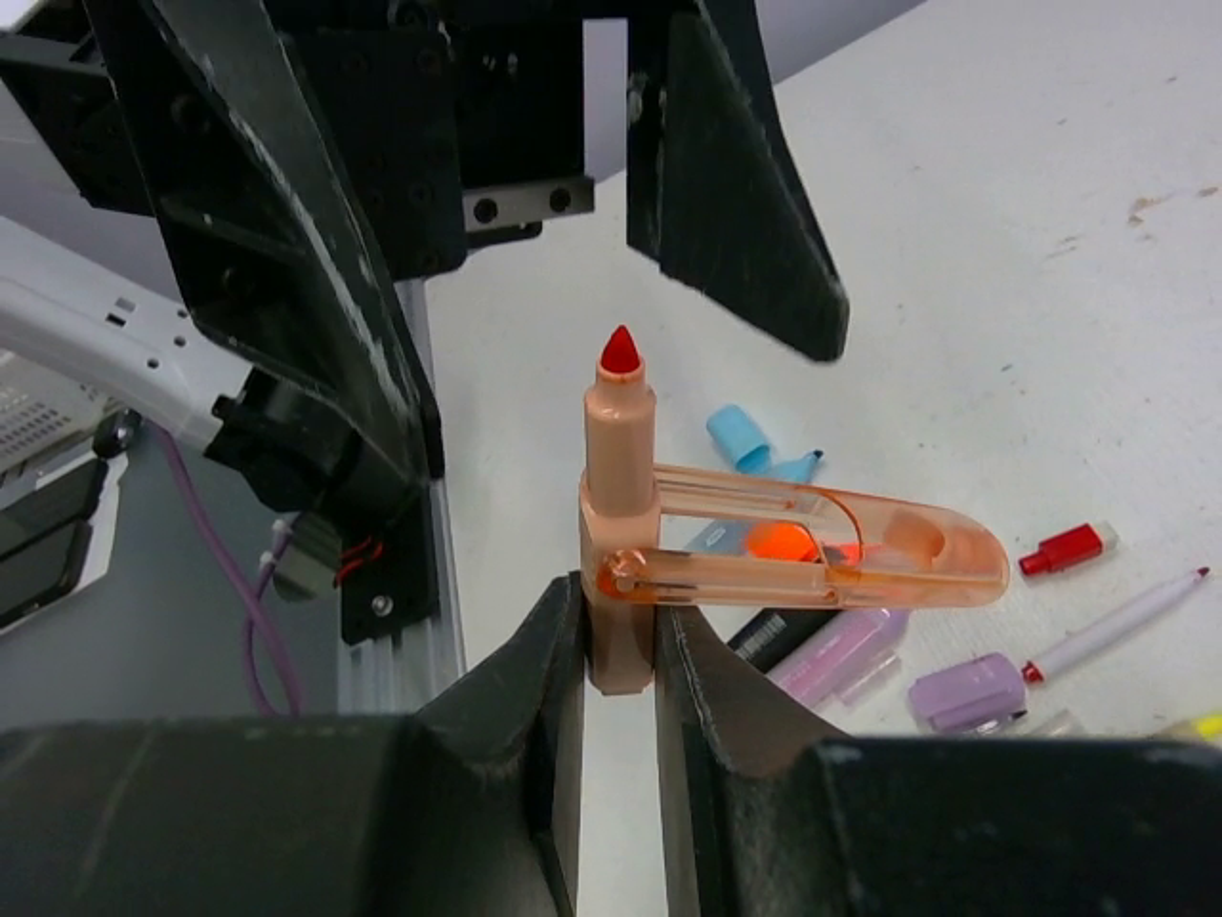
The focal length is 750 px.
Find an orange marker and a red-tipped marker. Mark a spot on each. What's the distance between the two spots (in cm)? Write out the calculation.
Orange marker: at (621, 501), depth ≈ 11.3 cm
Red-tipped marker: at (621, 358), depth ≈ 10.3 cm
Gap across the image ≈ 2.0 cm
Depth gap = 11.3 - 10.3 = 1.0 cm
Straight-line distance = √(gap across the image² + depth gap²) = √(2.0² + 1.0²) = 2.2 cm
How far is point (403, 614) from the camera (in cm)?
47.0
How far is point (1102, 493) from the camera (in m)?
0.35
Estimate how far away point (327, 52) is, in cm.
13.9
